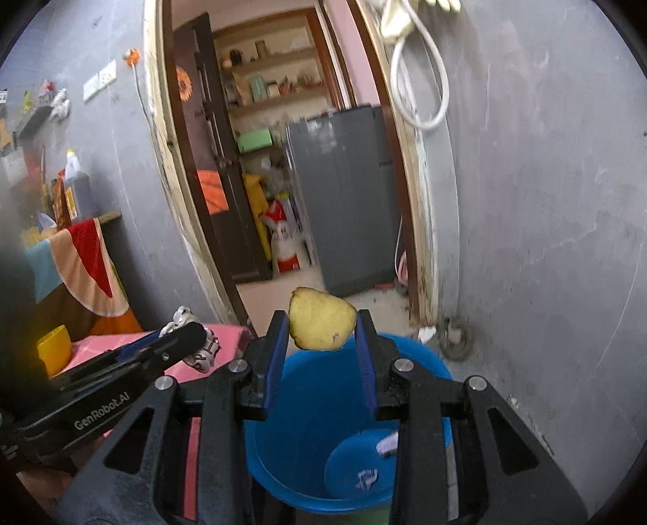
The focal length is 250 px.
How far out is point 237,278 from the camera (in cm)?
163.4

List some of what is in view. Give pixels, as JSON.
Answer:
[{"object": "bucket", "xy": [282, 403]}]

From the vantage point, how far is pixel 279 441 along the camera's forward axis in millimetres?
290

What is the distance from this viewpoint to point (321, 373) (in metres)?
0.371

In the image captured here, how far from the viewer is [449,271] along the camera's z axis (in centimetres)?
78.5

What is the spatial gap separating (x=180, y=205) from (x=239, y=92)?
57.19 inches

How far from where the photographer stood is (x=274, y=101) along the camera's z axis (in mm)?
1657

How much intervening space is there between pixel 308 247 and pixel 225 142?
842 millimetres

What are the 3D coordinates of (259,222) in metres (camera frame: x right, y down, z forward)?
(-0.392, -0.230, 1.610)

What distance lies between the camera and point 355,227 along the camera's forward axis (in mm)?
1106

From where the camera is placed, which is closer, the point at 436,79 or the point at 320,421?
the point at 320,421

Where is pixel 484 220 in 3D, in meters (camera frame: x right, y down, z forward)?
(0.461, -0.101, 0.576)

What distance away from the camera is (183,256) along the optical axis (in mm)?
698

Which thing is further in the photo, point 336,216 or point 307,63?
point 307,63

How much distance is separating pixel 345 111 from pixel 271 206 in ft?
2.803

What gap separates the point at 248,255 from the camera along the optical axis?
157.7cm

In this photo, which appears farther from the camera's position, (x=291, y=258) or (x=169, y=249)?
(x=291, y=258)

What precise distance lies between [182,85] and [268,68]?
82.7 cm
